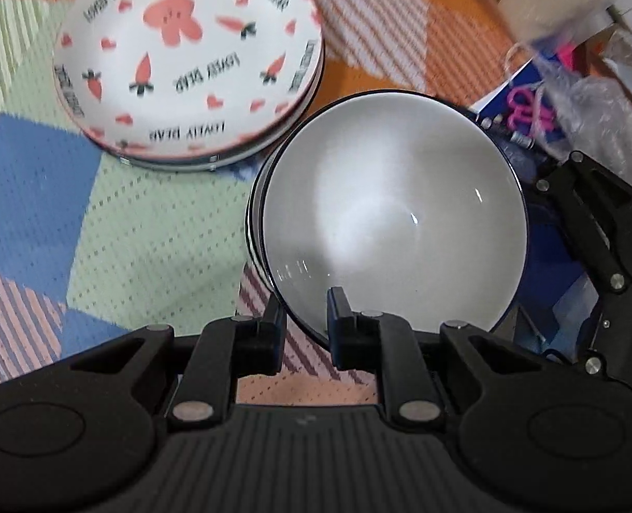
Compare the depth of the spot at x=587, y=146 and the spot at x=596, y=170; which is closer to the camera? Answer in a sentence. Of the spot at x=587, y=146 and the spot at x=596, y=170, the lower depth value goes to the spot at x=596, y=170.
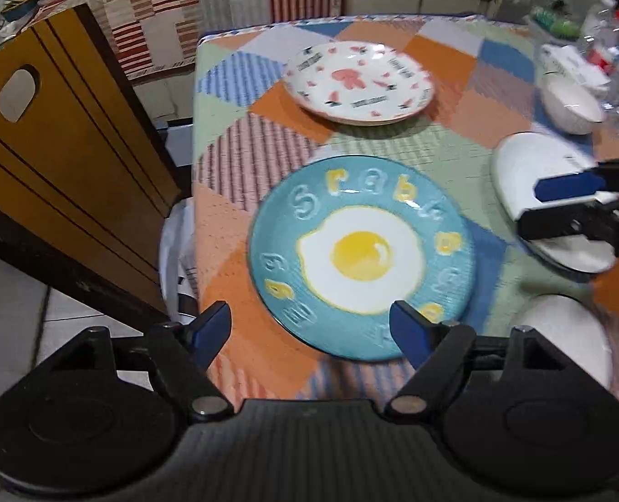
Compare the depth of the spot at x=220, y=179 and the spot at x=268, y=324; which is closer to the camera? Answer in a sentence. Of the spot at x=220, y=179 and the spot at x=268, y=324, the lower depth value goes to the spot at x=268, y=324.
